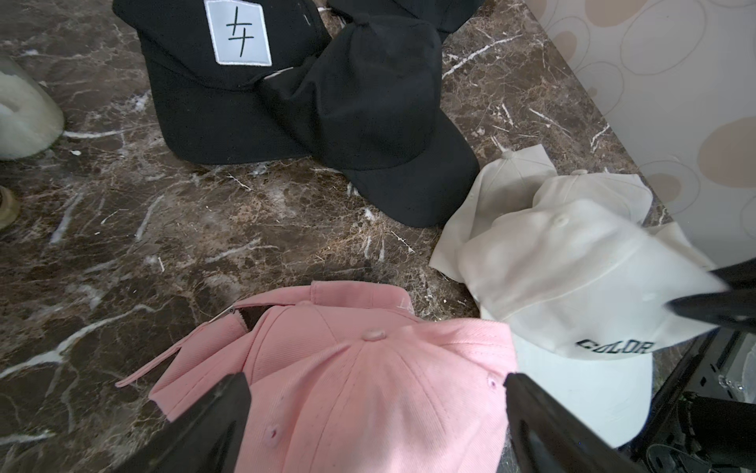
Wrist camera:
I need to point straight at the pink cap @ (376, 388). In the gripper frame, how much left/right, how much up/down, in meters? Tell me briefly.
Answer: Shift 0.001m right and 0.028m down.
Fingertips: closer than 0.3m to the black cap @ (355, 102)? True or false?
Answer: true
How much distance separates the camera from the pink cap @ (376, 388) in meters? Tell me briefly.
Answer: That's 0.124m.
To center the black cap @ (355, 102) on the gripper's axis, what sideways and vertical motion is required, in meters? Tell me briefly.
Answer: The gripper should go 0.016m left and 0.081m up.
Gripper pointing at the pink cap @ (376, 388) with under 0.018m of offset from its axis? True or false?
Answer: false
